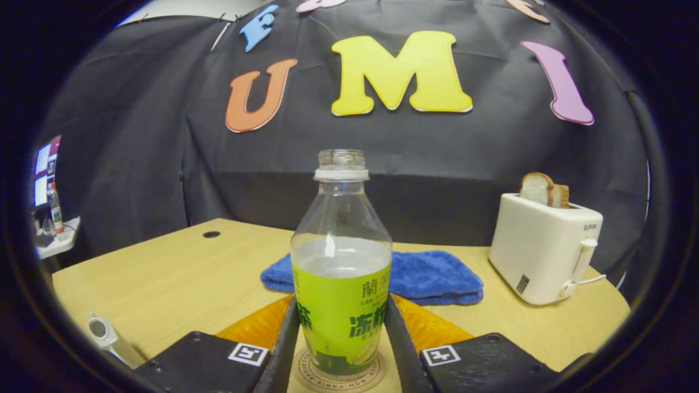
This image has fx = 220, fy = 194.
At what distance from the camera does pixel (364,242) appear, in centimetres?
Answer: 10.8
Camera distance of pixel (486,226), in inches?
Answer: 16.8
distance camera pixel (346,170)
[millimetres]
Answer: 112
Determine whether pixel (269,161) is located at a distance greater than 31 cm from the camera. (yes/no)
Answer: yes
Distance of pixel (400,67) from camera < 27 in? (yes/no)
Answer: yes
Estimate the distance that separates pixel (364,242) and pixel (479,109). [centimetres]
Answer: 47.4
